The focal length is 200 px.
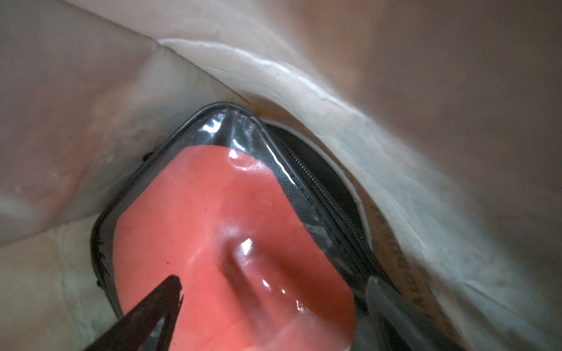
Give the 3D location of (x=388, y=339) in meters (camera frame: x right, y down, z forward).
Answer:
(0.049, 0.064, 0.082)

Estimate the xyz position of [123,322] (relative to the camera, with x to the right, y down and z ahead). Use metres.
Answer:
(-0.049, 0.045, 0.065)

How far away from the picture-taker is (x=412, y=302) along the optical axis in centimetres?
13.0

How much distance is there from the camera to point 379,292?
0.087 meters

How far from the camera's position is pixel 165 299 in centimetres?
7.9

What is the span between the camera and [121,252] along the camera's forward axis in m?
0.157

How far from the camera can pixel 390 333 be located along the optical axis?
0.082 meters

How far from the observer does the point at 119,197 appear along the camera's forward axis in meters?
0.162

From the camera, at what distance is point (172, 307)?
0.280ft

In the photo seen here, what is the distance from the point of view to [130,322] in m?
0.065

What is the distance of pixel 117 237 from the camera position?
6.25 inches
